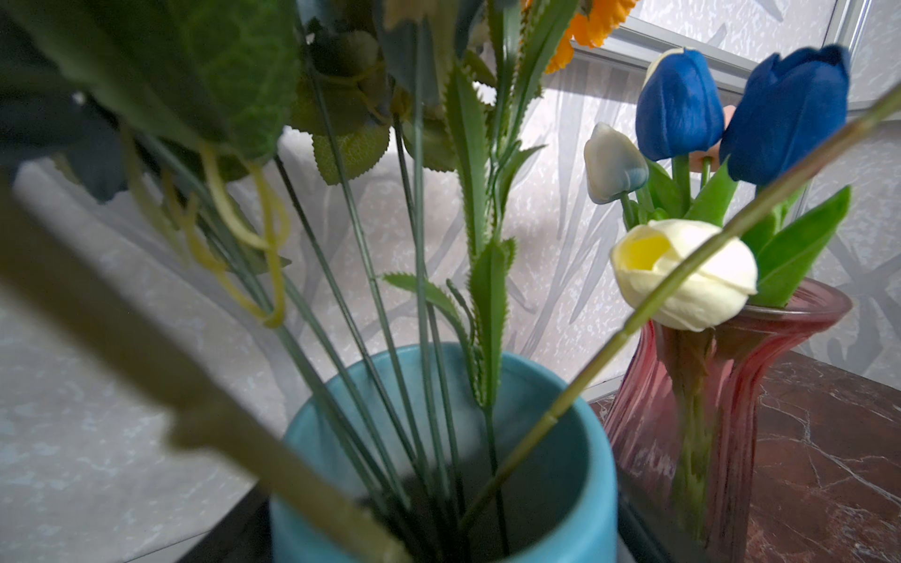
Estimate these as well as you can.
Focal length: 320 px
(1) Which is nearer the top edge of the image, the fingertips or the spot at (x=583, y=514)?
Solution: The fingertips.
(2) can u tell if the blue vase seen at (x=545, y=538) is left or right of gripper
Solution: Right.
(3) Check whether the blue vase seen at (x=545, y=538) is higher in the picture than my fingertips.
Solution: No.
